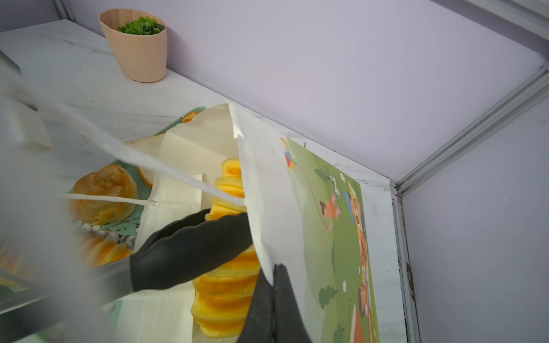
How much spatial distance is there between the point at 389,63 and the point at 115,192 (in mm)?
577

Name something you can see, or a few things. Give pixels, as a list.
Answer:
- ridged loaf (226, 284)

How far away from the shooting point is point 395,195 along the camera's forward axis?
579 millimetres

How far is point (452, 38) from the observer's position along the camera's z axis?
1.211 feet

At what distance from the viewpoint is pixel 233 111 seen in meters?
0.112

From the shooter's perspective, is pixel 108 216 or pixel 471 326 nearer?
pixel 108 216

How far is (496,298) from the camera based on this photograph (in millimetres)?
308

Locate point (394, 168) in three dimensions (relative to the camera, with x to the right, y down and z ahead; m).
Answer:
(0.374, 0.006, 0.582)

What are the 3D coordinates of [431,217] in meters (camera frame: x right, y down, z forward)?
(0.400, 0.121, 0.478)

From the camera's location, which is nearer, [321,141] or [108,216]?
[108,216]

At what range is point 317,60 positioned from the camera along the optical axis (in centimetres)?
47.0

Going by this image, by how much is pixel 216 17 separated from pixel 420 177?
69.0 cm

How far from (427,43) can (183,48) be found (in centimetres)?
60.9

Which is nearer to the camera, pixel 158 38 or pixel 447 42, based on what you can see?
pixel 447 42

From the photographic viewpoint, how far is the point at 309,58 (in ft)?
1.557

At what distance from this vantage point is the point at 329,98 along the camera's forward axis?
51.8 cm

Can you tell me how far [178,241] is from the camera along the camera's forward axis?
0.123 metres

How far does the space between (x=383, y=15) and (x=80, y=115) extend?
65.6 cm
